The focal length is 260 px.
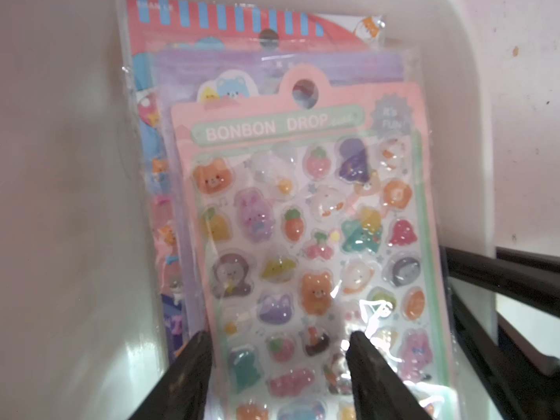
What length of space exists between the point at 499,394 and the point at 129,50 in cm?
17.0

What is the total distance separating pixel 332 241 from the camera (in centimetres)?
10.7

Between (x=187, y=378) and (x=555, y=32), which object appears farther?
(x=555, y=32)

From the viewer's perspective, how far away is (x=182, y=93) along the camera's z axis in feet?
0.285

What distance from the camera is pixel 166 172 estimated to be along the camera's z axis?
0.090 meters

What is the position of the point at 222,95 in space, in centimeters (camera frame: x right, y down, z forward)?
(-2.0, -3.7, 9.0)

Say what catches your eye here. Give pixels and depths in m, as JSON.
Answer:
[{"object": "sticker sheet", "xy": [308, 233], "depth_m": 0.104}]

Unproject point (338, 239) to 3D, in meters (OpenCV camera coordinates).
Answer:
(0.024, 0.011, 0.108)

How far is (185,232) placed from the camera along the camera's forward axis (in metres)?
0.094

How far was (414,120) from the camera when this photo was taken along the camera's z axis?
109 millimetres

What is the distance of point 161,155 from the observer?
0.089m

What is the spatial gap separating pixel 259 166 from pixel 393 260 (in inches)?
2.70

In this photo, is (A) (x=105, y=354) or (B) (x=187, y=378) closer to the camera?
(B) (x=187, y=378)

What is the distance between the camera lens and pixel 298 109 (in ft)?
0.320

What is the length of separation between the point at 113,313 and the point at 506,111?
11.17 inches

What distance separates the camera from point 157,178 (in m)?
0.090

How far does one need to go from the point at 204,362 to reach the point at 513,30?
0.946ft
